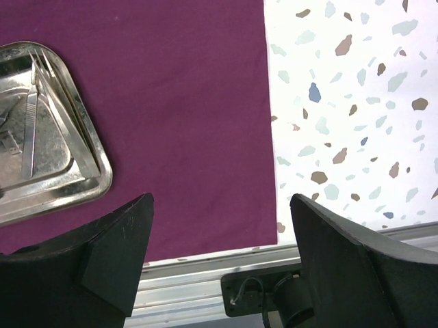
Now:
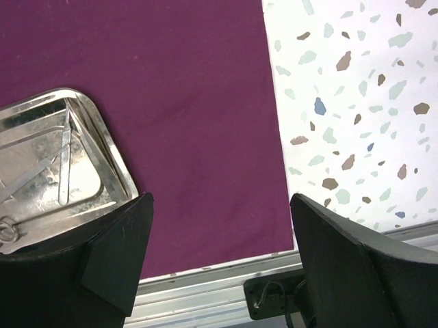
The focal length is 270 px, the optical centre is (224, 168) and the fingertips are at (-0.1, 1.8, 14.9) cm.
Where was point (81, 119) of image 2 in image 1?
[49, 81]
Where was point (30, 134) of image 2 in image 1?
out of view
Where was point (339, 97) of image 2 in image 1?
[336, 84]
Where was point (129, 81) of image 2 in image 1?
[108, 45]
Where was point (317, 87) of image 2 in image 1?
[314, 72]
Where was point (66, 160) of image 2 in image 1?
[31, 127]
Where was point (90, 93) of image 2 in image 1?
[63, 55]
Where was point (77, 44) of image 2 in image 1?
out of view
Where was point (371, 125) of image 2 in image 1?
[366, 117]
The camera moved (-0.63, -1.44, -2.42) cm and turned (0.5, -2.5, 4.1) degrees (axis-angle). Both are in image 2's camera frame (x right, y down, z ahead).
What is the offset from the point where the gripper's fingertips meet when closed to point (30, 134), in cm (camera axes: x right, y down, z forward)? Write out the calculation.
Match in image 1: out of view, so can't triangulate
Estimated depth ~ 29.2 cm
Right of the camera ~ -21.3 cm
Down from the camera ~ -3.7 cm
Offset = (right, down, depth) - fingertips = (-21.3, -3.7, 29.2) - (-0.1, 1.8, 14.9) = (-21.2, -5.5, 14.3) cm
Is that point where the fingertips would close? no
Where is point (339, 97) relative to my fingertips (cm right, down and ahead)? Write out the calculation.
Match in image 1: (336, 84)
Lens distortion: small
Without the rotation = (336, 84) rotated by (-0.5, 2.5, -4.1) degrees = (343, 77)
Parallax in y = 77 - 97 = -20 px
Pixels from centre = 77 - 168 = -91 px
Depth = (focal length * move down - pixels from centre * move ahead) / parallax = (270 * (-1.44) - (-91) * (-2.42)) / (-20) = (-388.8 - 220.22) / (-20) = -609.02 / (-20) = 30.5 cm
Right of the camera ~ 13.1 cm
Down from the camera ~ -8.1 cm
Offset = (right, down, depth) - fingertips = (13.1, -8.1, 30.5) - (-0.1, 1.8, 14.9) = (13.2, -9.9, 15.6) cm
Is that point where the fingertips would close? no
